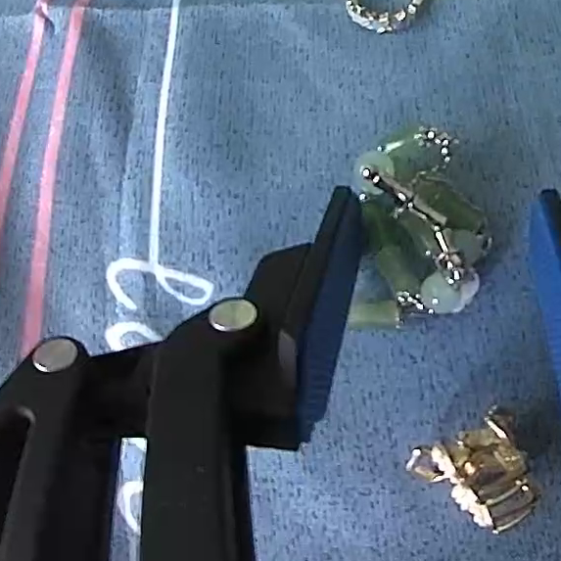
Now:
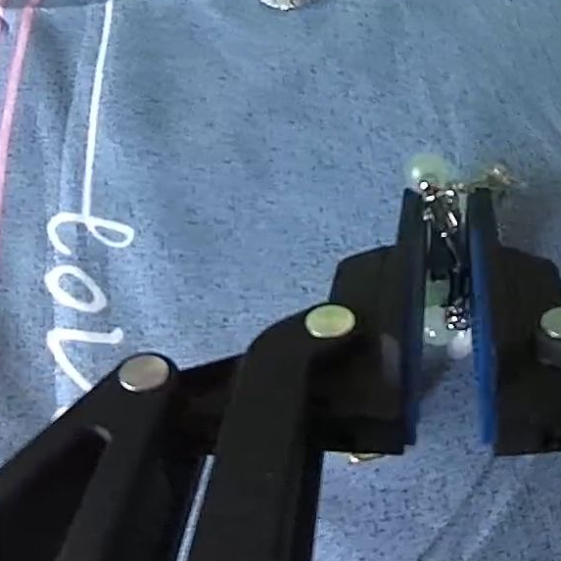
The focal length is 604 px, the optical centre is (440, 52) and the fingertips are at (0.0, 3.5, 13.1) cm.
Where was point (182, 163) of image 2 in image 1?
[270, 209]
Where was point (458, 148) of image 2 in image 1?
out of view
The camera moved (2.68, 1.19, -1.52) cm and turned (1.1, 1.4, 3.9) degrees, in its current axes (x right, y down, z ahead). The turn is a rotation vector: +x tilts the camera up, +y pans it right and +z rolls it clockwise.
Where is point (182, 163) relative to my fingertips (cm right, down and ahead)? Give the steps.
Same point in image 1: (270, 209)
Lens distortion: too large to triangulate
Estimated depth ≈ 14.3 cm
Right of the camera ≈ -6.6 cm
Down from the camera ≈ 2.9 cm
From the fingertips = (right, down, depth) - fingertips = (-6.6, 2.9, 14.3) - (0.0, 3.5, 13.1) = (-6.6, -0.6, 1.2) cm
Between the fingers? no
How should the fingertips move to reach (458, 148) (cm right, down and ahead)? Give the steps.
Same point in image 1: out of view, so can't triangulate
Estimated depth ≈ 15.3 cm
Right of the camera = (x - centre x) * depth / focal length = (458 - 440) * 15.3 / 604 = 0.5 cm
Down from the camera = (y - centre y) * depth / focal length = (148 - 52) * 15.3 / 604 = 2.4 cm
From the fingertips = (right, down, depth) - fingertips = (0.5, 2.4, 15.3) - (0.0, 3.5, 13.1) = (0.5, -1.1, 2.2) cm
Between the fingers? no
